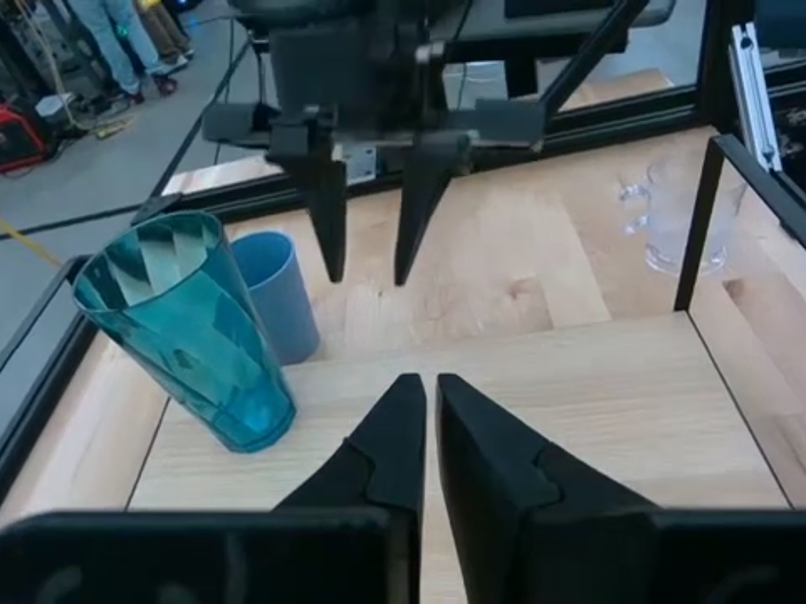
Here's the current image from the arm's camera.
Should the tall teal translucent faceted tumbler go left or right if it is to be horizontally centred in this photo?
right
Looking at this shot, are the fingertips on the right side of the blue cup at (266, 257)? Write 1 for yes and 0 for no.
1
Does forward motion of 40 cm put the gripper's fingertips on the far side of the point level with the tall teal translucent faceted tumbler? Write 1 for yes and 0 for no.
1
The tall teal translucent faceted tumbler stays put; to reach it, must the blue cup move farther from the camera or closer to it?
closer
